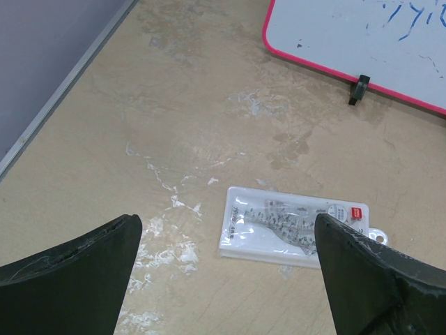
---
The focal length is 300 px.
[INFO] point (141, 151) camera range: 14.6 in
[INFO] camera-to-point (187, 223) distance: 13.6 in
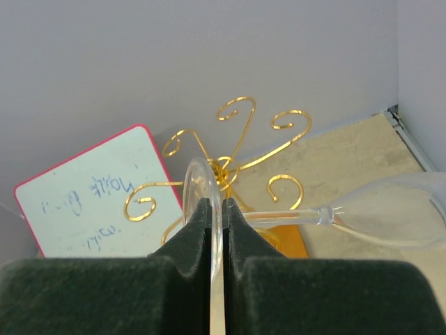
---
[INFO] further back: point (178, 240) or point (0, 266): Point (0, 266)
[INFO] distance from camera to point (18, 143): 30.7 in
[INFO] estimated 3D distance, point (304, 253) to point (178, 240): 21.0 in
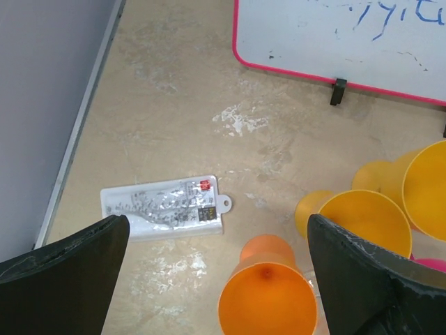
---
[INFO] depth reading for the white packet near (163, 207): 16.9 in
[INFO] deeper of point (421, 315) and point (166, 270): Point (166, 270)
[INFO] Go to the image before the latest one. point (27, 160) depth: 32.6 in
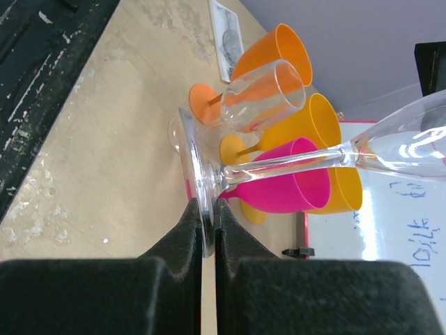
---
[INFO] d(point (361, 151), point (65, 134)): 11.4 in
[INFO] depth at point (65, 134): 12.5 in
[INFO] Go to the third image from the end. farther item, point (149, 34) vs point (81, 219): Point (81, 219)
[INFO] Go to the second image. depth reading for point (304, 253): 22.6 in
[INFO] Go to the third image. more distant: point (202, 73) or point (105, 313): Point (202, 73)
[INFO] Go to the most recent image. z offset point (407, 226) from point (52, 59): 9.0 in
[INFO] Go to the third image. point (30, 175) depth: 17.6 in
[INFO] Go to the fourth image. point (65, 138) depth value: 12.4 in
